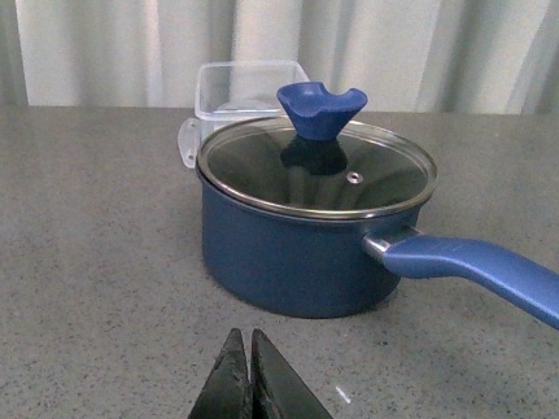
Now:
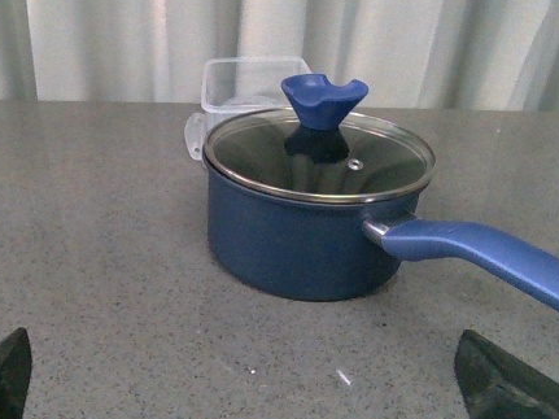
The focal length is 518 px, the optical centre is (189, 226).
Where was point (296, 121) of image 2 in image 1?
[292, 129]
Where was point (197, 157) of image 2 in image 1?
[191, 165]
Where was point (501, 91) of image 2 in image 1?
[499, 93]
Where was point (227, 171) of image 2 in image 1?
[221, 185]
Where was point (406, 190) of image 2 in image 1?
[407, 204]
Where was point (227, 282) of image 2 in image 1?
[222, 298]
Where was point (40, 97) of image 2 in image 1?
[31, 102]
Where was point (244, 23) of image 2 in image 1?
[238, 27]
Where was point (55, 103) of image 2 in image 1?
[45, 108]
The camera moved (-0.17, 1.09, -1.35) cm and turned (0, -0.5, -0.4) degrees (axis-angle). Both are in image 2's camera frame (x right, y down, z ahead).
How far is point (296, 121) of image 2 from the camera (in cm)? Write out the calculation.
Match in image 1: (292, 129)
Lens distortion: small
With the camera's turn undone = (292, 129) rotated by (0, 0.5, 0.4) degrees = (297, 130)
Shift in y = 130 - 121 = 9 px, too small to triangulate
Depth by eye ≈ 42.7 cm
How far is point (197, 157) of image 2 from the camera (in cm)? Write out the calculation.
Match in image 1: (191, 165)
Lens distortion: small
With the camera's turn undone = (191, 165) rotated by (0, 0.5, 0.4) degrees = (196, 165)
Shift in y = 165 - 157 = 8 px, too small to triangulate
Depth by eye ≈ 58.5 cm
